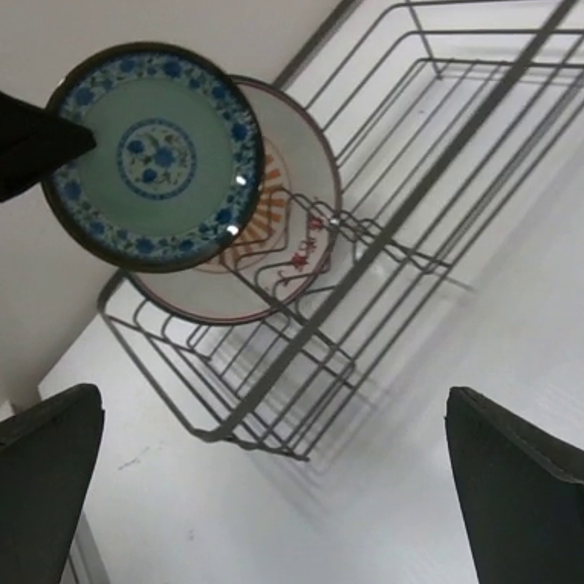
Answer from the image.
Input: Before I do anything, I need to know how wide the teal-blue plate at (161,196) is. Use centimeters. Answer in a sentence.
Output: The breadth of the teal-blue plate at (161,196) is about 11.8 cm.
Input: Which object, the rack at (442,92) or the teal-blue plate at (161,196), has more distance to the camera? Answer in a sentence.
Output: Of the rack at (442,92) and the teal-blue plate at (161,196), the more remote from the camera is the rack.
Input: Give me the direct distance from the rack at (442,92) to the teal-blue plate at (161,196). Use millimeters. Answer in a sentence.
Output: Going straight from the rack at (442,92) to the teal-blue plate at (161,196) covers 312 mm.
